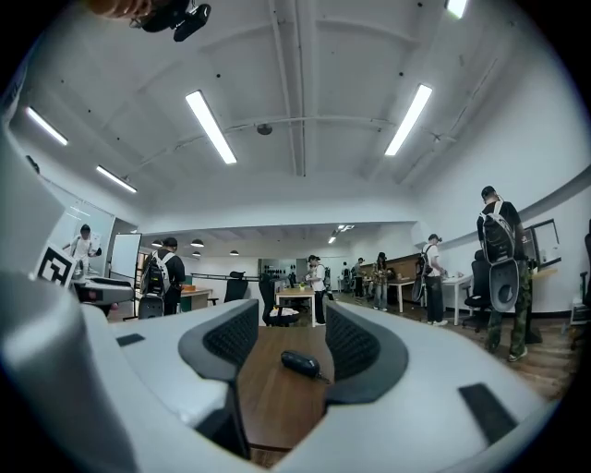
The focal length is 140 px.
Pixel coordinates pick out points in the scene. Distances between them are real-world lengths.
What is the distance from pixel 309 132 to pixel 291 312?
311.8 cm

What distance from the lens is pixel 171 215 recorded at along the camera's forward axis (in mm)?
3345

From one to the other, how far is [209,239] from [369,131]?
7.440m

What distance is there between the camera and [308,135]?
2152 millimetres

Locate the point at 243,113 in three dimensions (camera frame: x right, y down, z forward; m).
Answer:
(-0.852, -2.042, 1.859)

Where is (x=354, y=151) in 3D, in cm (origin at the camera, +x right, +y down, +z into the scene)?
(127.7, -170.8, 255.5)

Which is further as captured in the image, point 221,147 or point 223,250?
point 223,250

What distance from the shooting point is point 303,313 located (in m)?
3.627

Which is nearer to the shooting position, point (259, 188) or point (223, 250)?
point (259, 188)

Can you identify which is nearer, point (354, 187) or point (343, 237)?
point (354, 187)

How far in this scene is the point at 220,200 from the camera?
10.706 ft

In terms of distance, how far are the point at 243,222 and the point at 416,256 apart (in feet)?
14.495

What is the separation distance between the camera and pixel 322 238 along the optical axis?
227.21 inches

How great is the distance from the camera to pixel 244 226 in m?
3.025

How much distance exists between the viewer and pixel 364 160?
2.735 meters

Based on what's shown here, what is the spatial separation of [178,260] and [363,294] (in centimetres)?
652.8

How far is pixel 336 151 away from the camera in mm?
2586

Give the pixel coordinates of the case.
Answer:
(301, 364)
